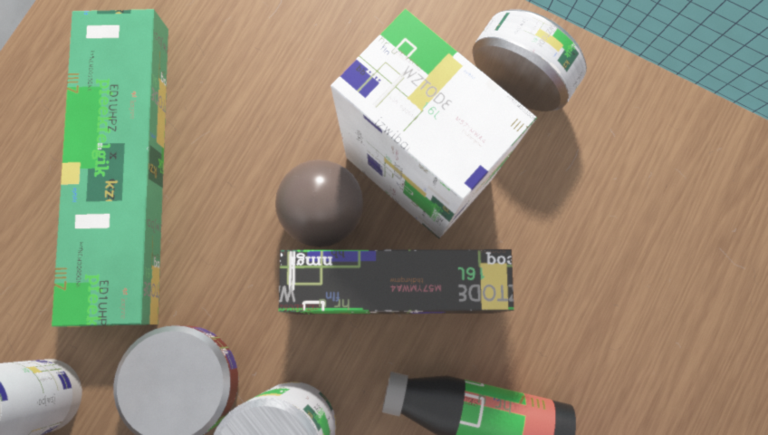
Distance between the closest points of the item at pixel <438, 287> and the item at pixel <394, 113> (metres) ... 0.018
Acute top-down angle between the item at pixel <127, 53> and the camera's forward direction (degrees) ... 2
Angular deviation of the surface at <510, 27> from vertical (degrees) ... 57
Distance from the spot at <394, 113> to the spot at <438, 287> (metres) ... 0.125
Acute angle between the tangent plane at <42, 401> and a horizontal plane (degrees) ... 90
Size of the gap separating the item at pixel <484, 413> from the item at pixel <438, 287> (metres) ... 0.043
